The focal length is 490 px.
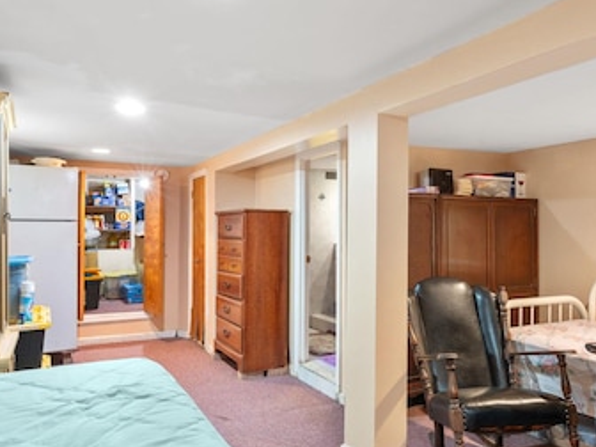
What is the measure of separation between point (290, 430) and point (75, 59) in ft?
8.94

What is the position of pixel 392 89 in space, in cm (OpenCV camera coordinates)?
(52, -71, 263)

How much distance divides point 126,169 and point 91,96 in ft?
10.9

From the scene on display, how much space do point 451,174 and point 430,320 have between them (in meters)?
1.83

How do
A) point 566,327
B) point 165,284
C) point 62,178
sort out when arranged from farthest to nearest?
point 165,284
point 62,178
point 566,327

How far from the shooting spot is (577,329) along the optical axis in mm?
3805

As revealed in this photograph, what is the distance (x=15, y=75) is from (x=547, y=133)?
12.6ft

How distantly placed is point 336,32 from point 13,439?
1.93 m

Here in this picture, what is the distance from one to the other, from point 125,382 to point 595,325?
3.64 m

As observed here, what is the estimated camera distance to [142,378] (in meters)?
2.28

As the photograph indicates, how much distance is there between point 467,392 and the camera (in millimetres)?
2947

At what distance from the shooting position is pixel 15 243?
500 centimetres

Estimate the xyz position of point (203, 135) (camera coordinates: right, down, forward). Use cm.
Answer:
(-82, -77, 445)

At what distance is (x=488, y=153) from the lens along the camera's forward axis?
508 cm

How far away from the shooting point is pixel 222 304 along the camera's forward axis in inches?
211

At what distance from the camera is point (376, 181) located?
9.04 ft

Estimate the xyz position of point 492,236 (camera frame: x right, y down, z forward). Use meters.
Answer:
(1.81, 0.13, 4.46)

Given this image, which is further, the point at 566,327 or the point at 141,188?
the point at 141,188

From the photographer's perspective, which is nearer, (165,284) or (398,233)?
(398,233)

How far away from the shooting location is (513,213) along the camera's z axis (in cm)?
460

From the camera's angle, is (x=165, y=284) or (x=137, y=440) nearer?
(x=137, y=440)

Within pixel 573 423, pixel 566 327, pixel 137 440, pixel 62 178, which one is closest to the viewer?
pixel 137 440

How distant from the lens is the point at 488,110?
3348mm
